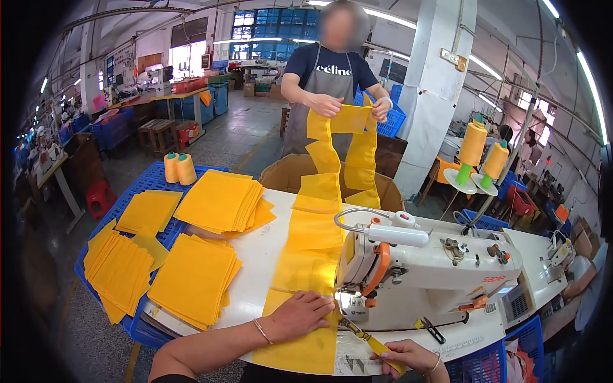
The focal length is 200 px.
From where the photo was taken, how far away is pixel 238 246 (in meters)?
0.468

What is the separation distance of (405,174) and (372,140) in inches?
49.45

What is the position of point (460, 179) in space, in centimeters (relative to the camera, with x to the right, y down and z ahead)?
(42.5, -3.8, 45.2)

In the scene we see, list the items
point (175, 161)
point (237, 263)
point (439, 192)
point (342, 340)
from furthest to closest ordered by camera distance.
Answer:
point (439, 192)
point (175, 161)
point (237, 263)
point (342, 340)

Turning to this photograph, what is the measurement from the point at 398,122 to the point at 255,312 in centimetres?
144.1

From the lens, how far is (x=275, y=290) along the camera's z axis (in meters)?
0.401

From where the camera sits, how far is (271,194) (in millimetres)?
672

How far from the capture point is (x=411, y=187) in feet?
6.401

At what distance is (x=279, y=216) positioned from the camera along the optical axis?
0.586 meters

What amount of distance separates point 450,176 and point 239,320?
0.671 m

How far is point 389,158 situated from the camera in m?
1.507

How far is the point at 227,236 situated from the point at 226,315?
0.731 ft

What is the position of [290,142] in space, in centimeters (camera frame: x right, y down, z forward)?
(-12.6, -27.0, 102.8)

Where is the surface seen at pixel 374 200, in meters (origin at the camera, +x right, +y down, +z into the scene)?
(0.290, 0.039, 0.918)

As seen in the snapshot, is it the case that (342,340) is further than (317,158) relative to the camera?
No

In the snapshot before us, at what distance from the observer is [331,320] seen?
0.358 m

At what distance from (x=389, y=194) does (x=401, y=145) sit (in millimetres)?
603

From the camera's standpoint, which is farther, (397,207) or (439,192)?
(439,192)

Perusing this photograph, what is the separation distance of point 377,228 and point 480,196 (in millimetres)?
2285

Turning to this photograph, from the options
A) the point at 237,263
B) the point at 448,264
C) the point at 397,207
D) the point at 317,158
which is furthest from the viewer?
the point at 397,207

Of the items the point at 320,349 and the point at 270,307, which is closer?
the point at 320,349

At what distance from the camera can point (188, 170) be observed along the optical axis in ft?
1.862

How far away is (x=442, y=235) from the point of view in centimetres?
30.6
